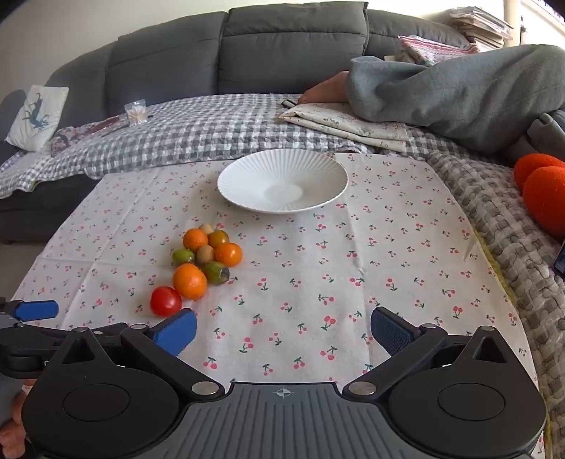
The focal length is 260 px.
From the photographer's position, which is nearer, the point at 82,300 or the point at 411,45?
the point at 82,300

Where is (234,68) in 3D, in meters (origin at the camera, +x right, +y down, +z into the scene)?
(-0.193, -0.657, 0.933)

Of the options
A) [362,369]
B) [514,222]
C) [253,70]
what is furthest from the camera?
[253,70]

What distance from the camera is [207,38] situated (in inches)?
35.62

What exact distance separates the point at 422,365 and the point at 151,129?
2.515 feet

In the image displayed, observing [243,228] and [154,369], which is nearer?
[154,369]

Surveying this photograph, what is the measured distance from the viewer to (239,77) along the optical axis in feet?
3.09

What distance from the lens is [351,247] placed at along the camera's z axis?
1.180 feet

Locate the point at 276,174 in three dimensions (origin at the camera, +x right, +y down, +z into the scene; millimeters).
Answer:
(-11, -104, 500)

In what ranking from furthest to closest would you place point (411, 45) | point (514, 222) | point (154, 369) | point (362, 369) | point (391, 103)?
point (411, 45) > point (391, 103) > point (514, 222) > point (362, 369) > point (154, 369)

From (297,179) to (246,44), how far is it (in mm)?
802

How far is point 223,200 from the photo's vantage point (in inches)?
18.24

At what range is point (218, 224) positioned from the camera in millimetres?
413

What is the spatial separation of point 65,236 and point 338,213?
0.54m

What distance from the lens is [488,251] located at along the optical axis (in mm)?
310

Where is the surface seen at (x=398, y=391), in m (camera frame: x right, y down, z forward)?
(0.027, 0.038, 0.050)

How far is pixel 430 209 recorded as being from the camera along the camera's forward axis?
402 millimetres

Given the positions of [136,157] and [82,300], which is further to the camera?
[136,157]

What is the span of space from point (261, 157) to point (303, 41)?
69.3 cm

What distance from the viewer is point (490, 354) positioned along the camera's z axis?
6.0 cm

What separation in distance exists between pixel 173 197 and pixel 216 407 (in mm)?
491

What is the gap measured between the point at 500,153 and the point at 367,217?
0.46m

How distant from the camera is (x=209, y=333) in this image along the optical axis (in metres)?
0.27
